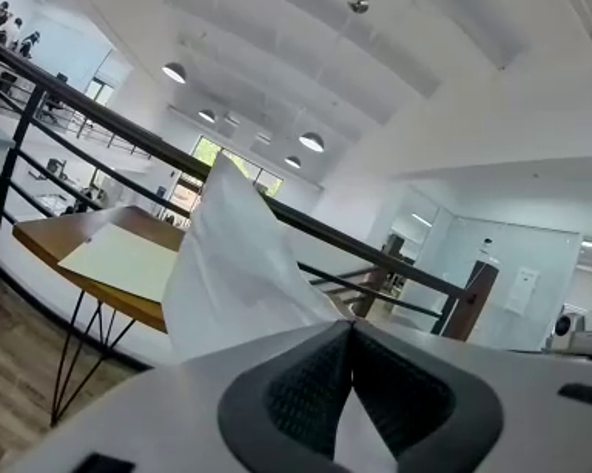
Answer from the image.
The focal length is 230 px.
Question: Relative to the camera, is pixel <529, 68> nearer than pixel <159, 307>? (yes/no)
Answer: no

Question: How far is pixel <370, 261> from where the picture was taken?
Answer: around 3.9 ft

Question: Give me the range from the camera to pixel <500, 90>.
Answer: around 5.2 ft

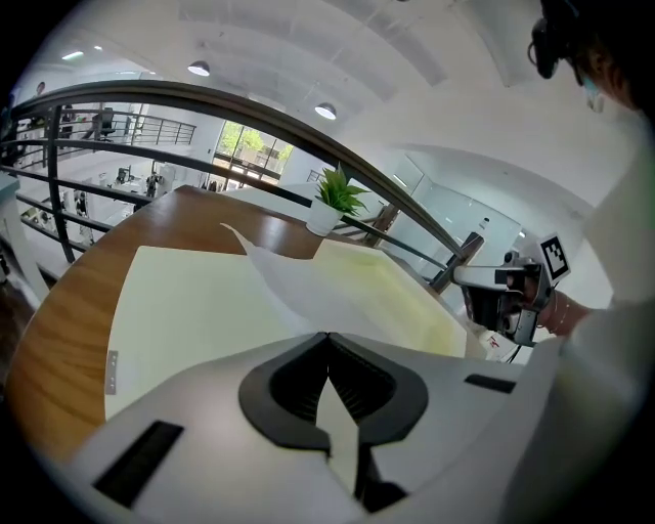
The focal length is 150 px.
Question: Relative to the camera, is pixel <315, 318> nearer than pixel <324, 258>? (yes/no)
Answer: yes

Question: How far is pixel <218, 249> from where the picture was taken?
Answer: around 0.7 ft

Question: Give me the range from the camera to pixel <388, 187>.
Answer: around 1.9 ft

